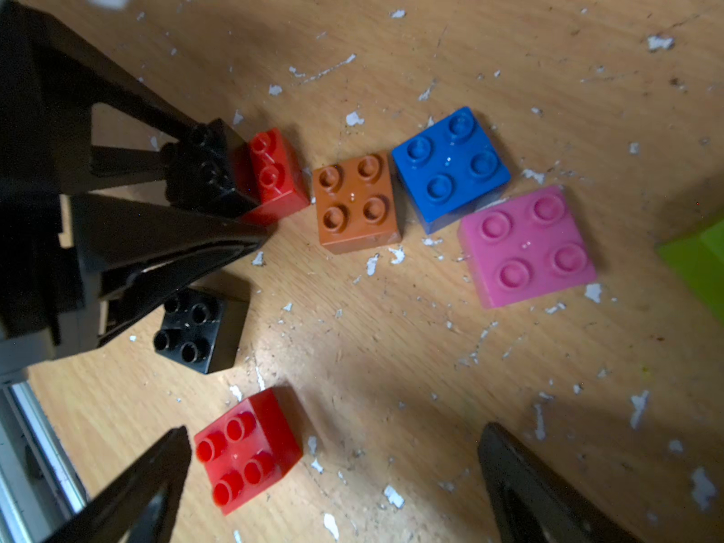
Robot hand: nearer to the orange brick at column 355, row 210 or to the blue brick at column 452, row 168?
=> The orange brick.
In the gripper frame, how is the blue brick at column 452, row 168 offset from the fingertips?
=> 45 mm to the right, then 69 mm up, then 52 mm forward.
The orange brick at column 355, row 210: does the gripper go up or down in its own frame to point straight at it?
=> Up.
